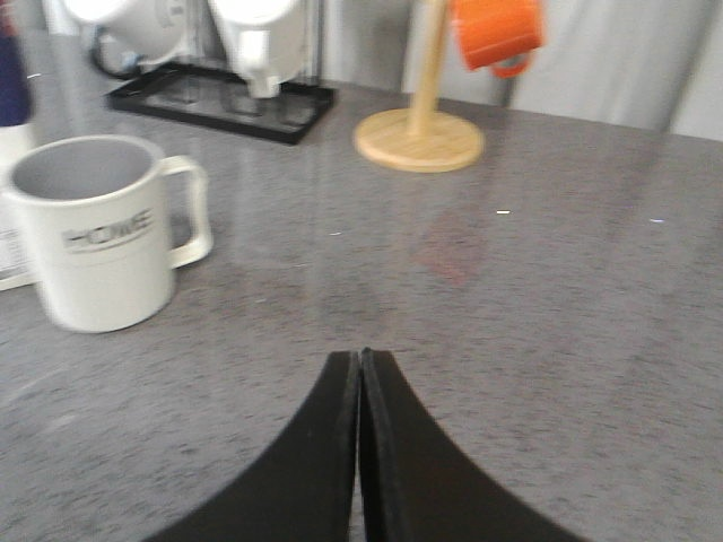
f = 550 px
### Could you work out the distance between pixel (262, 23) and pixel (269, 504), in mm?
470 millimeters

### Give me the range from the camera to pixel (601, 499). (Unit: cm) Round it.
28 centimeters

